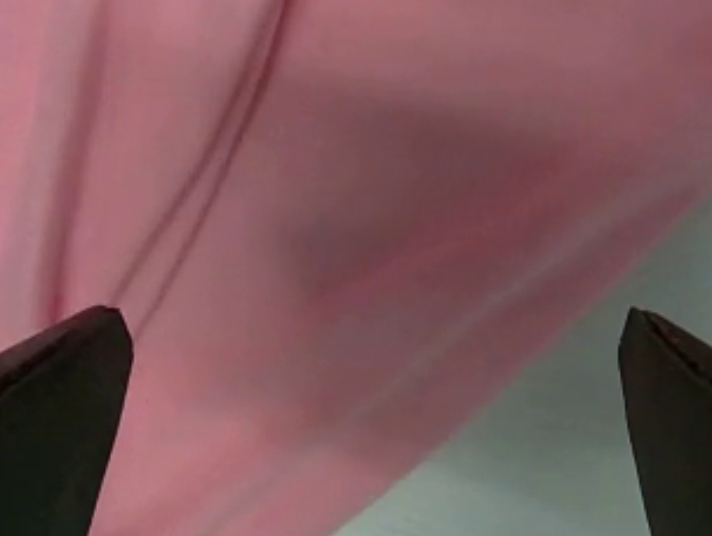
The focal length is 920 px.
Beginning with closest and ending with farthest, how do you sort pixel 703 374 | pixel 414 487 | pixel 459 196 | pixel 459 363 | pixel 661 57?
1. pixel 703 374
2. pixel 661 57
3. pixel 459 196
4. pixel 459 363
5. pixel 414 487

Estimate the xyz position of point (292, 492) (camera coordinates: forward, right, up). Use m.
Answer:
(0.250, -0.017, -0.060)

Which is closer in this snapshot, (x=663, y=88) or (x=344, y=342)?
(x=663, y=88)

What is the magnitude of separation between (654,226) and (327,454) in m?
0.104

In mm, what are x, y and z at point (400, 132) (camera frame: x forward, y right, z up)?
(189, 9, 28)

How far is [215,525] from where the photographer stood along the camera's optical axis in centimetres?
26.5

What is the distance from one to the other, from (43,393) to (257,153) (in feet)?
0.307

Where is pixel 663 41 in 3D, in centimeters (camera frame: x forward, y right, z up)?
(16.6, 5.7, 4.2)

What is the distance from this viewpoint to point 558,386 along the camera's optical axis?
210 millimetres

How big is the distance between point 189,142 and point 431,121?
0.055 metres

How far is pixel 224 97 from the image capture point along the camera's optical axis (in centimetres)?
19.7

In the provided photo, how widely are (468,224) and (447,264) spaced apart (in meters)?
0.011

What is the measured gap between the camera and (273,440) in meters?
0.243

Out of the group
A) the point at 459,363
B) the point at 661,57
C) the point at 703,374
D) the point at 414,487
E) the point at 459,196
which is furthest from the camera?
the point at 414,487

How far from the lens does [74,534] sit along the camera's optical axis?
13.1 centimetres

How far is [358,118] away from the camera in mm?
190

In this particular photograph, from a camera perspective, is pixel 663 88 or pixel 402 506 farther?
pixel 402 506

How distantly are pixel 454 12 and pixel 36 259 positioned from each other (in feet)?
0.408

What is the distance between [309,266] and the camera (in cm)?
21.3

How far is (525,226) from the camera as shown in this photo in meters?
0.192

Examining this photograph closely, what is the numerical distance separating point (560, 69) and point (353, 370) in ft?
0.294

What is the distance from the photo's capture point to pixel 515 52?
0.174 m
